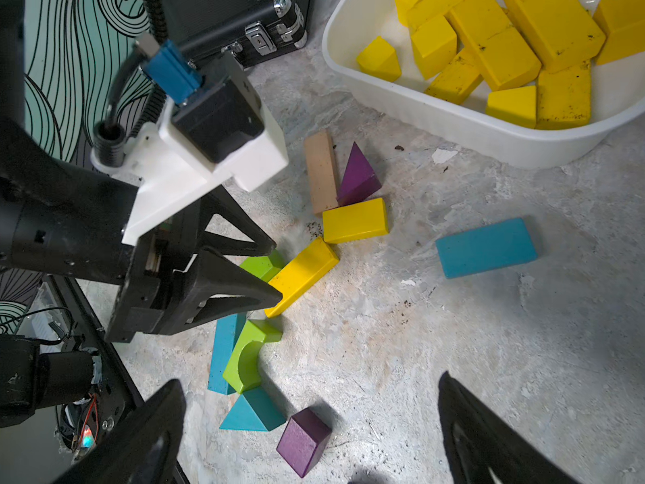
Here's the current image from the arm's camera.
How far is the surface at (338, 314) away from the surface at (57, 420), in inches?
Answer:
Approx. 17.2 inches
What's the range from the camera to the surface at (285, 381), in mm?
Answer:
Approx. 266 millimeters
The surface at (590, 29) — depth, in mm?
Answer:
Approx. 203 millimeters
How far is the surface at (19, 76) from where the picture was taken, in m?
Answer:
Approx. 0.101 meters
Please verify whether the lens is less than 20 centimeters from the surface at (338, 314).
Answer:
No
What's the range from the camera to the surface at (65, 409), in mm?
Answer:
Approx. 367 millimeters
